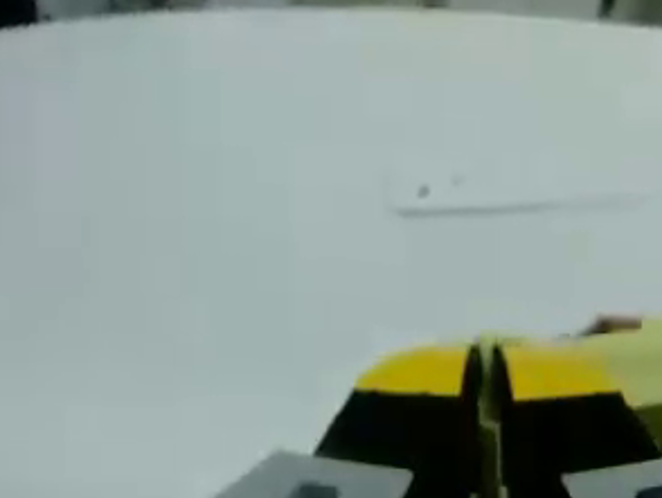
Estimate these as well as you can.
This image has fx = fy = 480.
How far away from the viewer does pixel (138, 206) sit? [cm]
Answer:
It's roughly 41.3 centimetres from the lens.
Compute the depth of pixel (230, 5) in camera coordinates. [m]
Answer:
Looks like 1.971 metres.
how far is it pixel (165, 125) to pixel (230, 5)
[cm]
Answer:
Roughly 175.5 centimetres in a straight line.
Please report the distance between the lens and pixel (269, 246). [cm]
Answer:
Roughly 37.0 centimetres.
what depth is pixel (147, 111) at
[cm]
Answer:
Somewhere near 54.2 centimetres.
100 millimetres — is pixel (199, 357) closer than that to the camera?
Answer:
no
